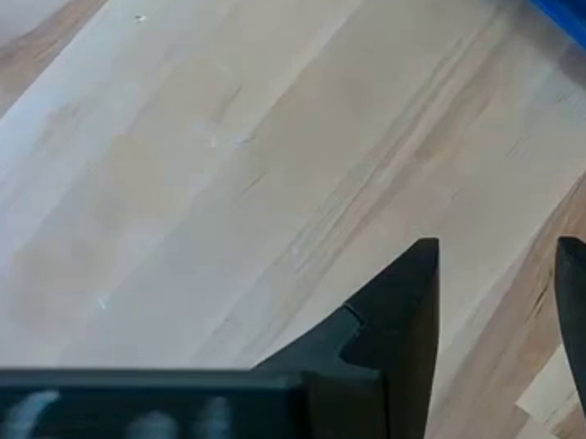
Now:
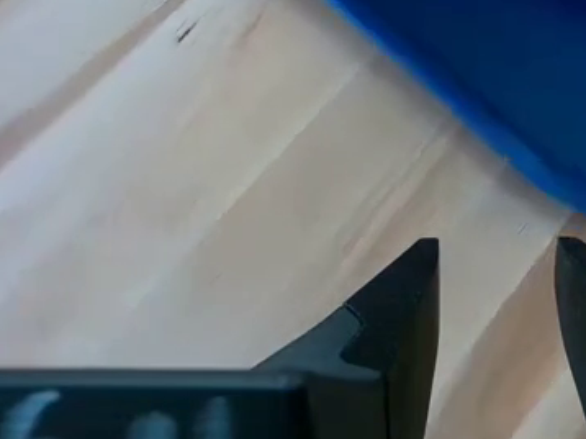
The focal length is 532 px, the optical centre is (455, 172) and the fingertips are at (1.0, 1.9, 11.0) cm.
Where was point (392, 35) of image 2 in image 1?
out of view
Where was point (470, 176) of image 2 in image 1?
[530, 60]
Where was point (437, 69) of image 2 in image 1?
out of view
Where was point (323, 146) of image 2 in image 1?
[373, 30]
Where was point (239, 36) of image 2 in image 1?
out of view
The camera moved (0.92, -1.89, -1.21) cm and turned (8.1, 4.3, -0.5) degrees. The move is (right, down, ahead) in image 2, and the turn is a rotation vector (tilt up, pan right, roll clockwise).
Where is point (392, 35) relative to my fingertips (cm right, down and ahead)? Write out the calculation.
Same point in image 1: out of view, so can't triangulate
Depth by eye ~ 27.0 cm
Right of the camera = (x - centre x) * depth / focal length = (392 - 455) * 27.0 / 532 = -3.2 cm
Down from the camera = (y - centre y) * depth / focal length = (35 - 172) * 27.0 / 532 = -7.0 cm
Offset = (right, down, depth) - fingertips = (-3.2, -7.0, 27.0) - (1.0, 1.9, 11.0) = (-4.2, -8.9, 16.0) cm
Between the fingers? no
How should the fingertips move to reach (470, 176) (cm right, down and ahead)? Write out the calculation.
Same point in image 1: (530, 60)
Lens distortion: small
Corrected for the turn = (530, 60) rotated by (-8.1, -4.3, 0.5) degrees = (489, 138)
Disparity in y = 138 - 176 = -38 px
Pixels from centre = 138 - 172 = -34 px
Depth = (focal length * move down - pixels from centre * move ahead) / disparity = (532 * (-1.89) - (-34) * (-1.21)) / (-38) = (-1005.48 - 41.14) / (-38) = -1046.62 / (-38) = 27.5 cm
Right of the camera = (x - centre x) * depth / focal length = (470 - 455) * 27.5 / 532 = 0.8 cm
Down from the camera = (y - centre y) * depth / focal length = (176 - 172) * 27.5 / 532 = 0.2 cm
Offset = (right, down, depth) - fingertips = (0.8, 0.2, 27.5) - (1.0, 1.9, 11.0) = (-0.2, -1.7, 16.5) cm
Between the fingers? no
